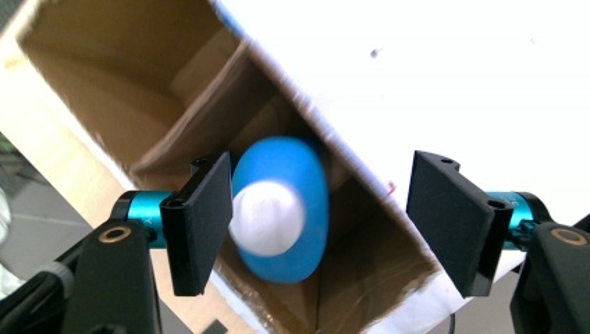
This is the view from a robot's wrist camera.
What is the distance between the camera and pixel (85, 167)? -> Approx. 0.347 m
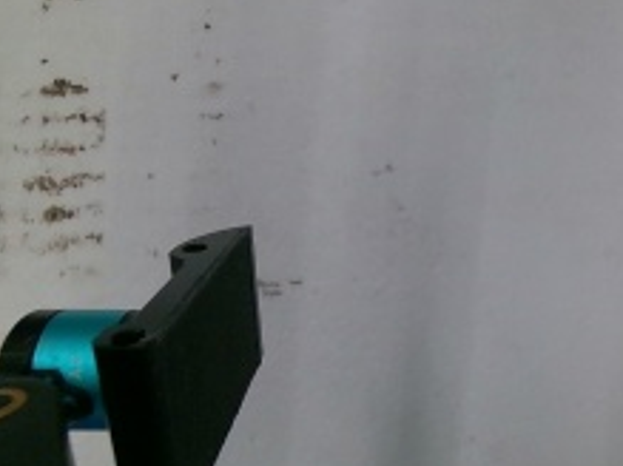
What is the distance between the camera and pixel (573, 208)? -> Approx. 0.213 m
